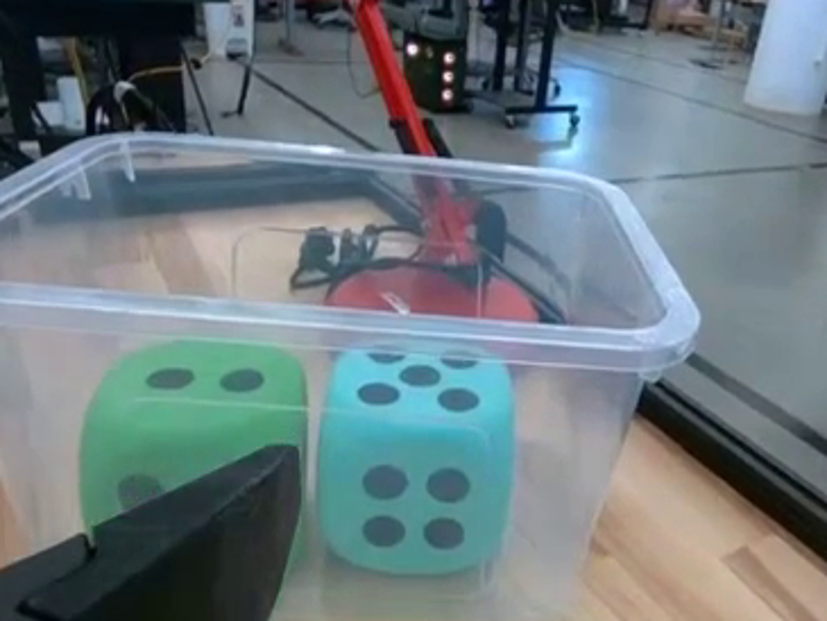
If a tracker's offset is estimated x minus true x (rightward positive), and it put the estimate on the cyan die at 418,427 when the truth was the green die at 195,402, is the offset positive or negative?
positive

After a horizontal flip of the image, would the green die at 195,402 sit on the right side of the cyan die at 418,427?
yes

